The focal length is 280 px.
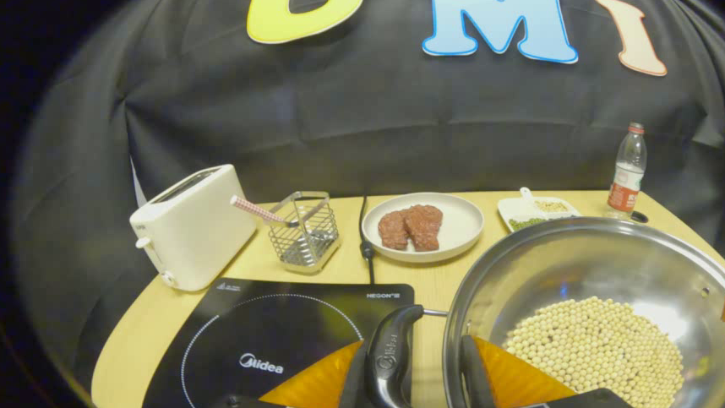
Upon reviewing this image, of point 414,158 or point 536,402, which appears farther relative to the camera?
point 414,158

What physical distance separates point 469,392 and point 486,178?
1.905 feet

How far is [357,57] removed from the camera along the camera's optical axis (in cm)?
49.7

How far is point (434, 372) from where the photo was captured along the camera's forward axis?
7.96 inches

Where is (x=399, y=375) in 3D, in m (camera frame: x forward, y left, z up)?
(0.098, -0.013, -0.087)

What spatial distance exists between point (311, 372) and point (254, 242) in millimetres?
489

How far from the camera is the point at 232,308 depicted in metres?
0.29

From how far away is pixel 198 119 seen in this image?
60.3 cm

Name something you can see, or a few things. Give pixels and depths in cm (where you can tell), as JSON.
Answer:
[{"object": "white toaster", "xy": [192, 225], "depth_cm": 39.1}, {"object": "black cord", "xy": [367, 251]}, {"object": "steel pot", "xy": [614, 263], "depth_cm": 16.8}, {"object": "black induction cooktop", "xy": [268, 339], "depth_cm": 24.0}, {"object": "wire basket", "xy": [306, 231]}]

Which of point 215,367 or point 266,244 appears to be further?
point 266,244

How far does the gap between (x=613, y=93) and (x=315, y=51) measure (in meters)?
0.69

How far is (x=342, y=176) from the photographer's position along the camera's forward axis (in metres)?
0.64

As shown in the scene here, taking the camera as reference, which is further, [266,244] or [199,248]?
[266,244]

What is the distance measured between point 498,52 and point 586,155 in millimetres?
345

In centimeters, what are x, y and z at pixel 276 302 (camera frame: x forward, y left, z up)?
(29.5, 10.8, -13.1)

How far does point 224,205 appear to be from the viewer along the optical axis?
1.568ft

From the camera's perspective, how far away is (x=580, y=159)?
0.48 metres

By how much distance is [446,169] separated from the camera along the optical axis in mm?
589
